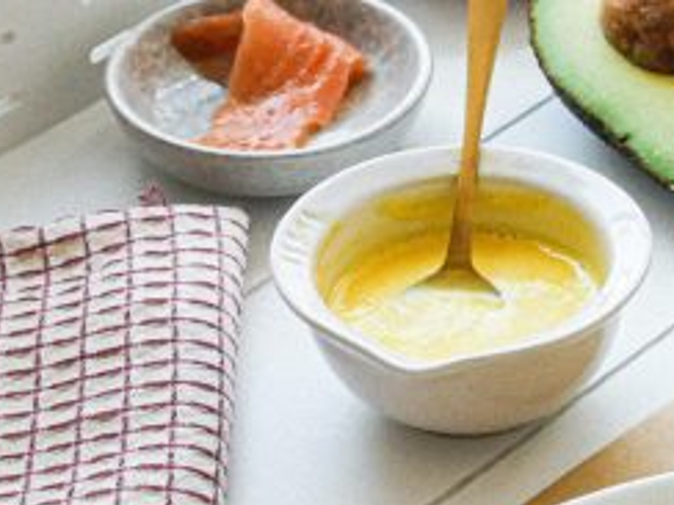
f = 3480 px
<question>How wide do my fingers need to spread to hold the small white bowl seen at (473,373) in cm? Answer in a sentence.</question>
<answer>A gripper closing on the small white bowl seen at (473,373) needs an opening of about 8.5 cm.</answer>
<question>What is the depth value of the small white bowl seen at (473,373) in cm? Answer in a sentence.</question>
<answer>The distance from the camera to the small white bowl seen at (473,373) is 82.3 cm.</answer>
